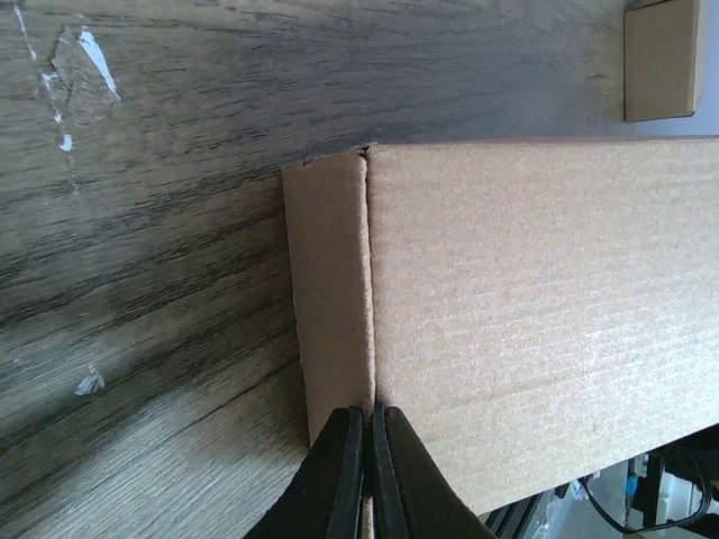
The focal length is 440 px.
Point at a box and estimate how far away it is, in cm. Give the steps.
Location: (515, 292)
Edge pixels: (500, 143), (509, 501)
Apparent size = sqrt((509 - 500)^2 + (501 - 143)^2) = 358 px
Actual size: about 9.1 cm
Depth = focal length * actual size / apparent size = 440 * 9.1 / 358 = 11.2 cm
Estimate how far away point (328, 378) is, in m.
0.11
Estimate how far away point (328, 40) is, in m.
0.13
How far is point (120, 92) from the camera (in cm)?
8.9
